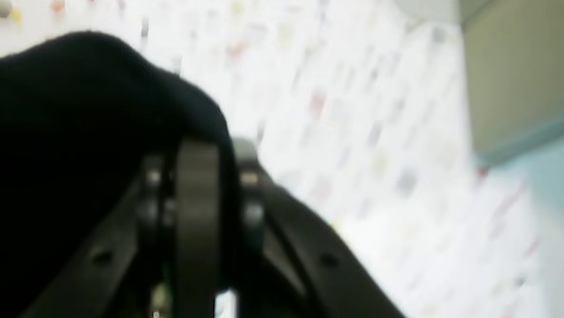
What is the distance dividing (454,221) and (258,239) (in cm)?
30.7

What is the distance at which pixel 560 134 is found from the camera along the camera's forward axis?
0.35m

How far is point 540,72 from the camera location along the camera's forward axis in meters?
0.35

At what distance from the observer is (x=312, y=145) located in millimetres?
354

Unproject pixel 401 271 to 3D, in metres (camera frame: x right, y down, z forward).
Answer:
(0.077, 0.075, 0.350)

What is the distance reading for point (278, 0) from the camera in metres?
0.37

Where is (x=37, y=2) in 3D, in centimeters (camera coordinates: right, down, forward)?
(-14.8, -9.5, 31.4)

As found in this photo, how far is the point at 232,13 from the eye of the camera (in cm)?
35.9

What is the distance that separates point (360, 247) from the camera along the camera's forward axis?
34.5 cm

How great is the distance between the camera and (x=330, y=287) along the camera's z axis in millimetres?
78

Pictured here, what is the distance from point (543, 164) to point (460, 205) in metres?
0.08

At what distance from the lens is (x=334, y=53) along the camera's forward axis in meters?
0.38

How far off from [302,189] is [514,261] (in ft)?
0.53

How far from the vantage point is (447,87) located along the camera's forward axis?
1.309 ft

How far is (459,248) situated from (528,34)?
0.14 meters

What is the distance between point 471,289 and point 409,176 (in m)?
0.09

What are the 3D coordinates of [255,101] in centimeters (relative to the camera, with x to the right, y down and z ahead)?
(-1.8, -3.7, 34.9)
